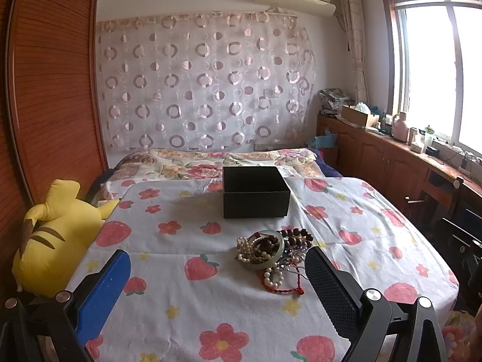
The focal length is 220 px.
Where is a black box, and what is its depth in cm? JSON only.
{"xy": [242, 198], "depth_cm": 39.8}
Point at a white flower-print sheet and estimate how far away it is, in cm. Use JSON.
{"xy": [194, 330], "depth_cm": 21.5}
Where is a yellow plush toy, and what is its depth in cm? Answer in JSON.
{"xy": [49, 254], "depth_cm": 42.3}
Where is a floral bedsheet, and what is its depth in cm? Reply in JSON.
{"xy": [157, 163], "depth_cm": 134.1}
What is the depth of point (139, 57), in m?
1.77
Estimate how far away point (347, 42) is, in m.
1.79
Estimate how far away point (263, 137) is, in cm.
229.8
